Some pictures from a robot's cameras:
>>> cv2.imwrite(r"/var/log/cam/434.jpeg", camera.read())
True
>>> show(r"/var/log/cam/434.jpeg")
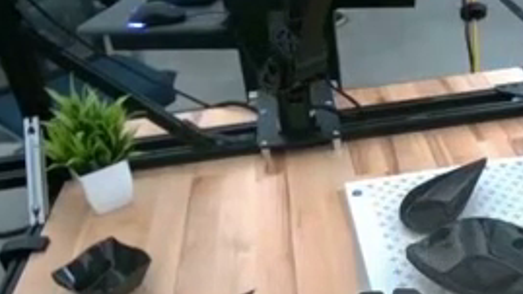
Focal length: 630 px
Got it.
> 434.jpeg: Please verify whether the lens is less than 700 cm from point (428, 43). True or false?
True.
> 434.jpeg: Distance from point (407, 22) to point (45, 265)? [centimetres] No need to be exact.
323
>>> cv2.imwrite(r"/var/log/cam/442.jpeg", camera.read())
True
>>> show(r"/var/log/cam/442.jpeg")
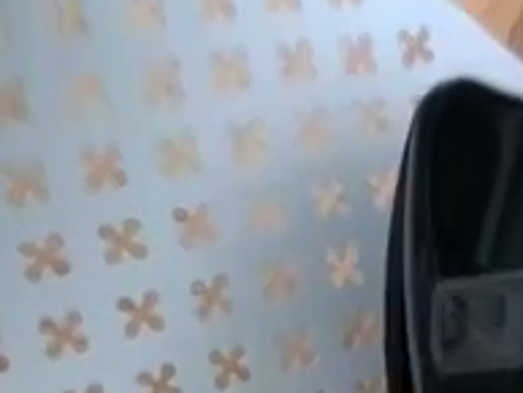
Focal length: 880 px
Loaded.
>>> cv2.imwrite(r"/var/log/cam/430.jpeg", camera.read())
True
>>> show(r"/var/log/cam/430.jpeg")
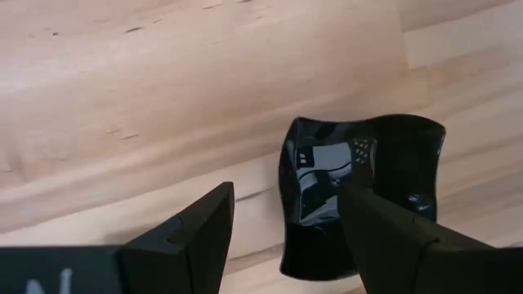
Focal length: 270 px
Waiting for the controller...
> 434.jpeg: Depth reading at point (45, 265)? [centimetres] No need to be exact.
79
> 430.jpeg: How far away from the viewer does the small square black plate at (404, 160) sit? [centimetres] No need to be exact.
14
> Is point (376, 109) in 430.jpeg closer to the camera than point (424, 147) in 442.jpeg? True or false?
False.
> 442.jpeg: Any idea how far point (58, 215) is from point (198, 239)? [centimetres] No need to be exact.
2
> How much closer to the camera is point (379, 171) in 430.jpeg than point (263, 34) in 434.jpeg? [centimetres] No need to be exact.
115
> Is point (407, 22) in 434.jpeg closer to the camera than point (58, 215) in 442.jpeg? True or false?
False.
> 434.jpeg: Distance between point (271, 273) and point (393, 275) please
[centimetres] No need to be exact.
26
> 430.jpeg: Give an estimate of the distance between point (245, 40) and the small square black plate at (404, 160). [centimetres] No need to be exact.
11
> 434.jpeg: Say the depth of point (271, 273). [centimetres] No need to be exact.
70
